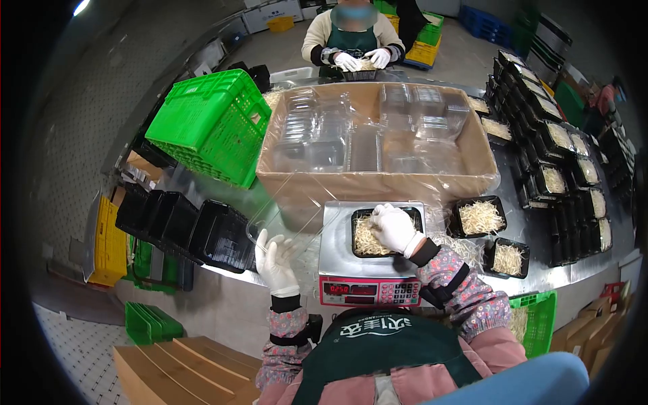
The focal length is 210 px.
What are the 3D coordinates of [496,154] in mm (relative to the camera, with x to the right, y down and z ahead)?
(731, -202, 691)

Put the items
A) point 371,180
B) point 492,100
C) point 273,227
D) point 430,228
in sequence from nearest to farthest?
point 371,180 < point 430,228 < point 273,227 < point 492,100

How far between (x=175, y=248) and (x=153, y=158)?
0.685 metres

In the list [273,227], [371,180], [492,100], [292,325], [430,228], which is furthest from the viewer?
[492,100]

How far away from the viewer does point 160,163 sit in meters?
0.863

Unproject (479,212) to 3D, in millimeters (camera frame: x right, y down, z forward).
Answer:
(458, 39, 527)

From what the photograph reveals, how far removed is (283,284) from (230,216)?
0.873 ft

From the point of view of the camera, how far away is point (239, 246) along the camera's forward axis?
57.2 cm

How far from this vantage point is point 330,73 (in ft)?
3.443

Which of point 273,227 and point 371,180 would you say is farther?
point 273,227

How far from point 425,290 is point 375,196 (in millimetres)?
315

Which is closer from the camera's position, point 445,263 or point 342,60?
point 445,263

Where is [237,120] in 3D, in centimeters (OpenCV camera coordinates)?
(-33.1, -28.1, 63.9)

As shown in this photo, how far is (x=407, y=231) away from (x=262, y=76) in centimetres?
118.9

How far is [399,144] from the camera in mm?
787

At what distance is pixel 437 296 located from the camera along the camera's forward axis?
350mm

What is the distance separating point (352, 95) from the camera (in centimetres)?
76.2

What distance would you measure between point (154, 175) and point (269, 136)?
41.96 inches

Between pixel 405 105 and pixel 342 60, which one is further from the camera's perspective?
pixel 342 60

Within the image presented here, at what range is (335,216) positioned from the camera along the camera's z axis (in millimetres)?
595

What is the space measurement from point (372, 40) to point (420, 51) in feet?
5.362

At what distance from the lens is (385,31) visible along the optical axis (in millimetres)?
773

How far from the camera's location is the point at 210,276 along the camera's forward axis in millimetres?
1361
